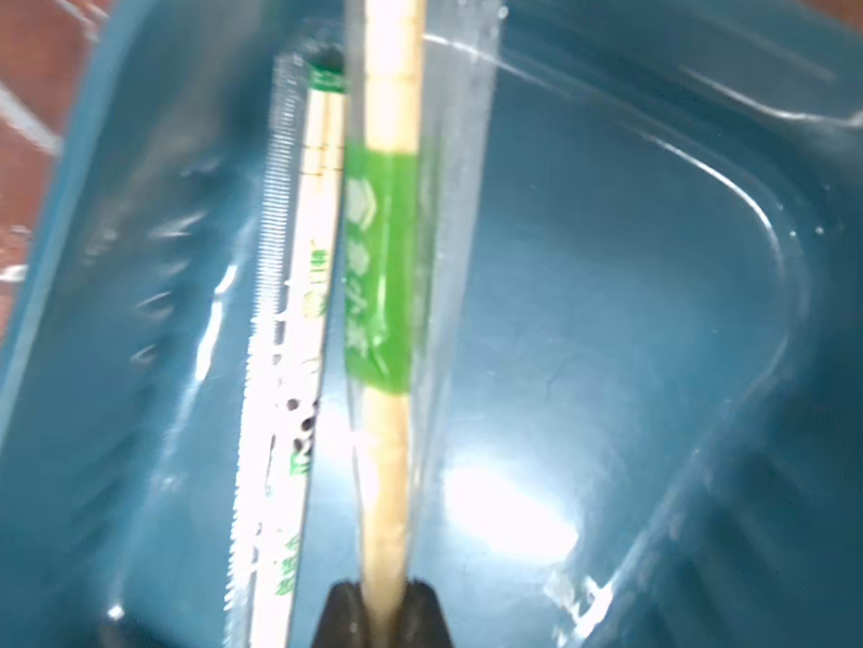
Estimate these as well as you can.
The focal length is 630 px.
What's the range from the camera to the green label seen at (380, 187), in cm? 7 centimeters
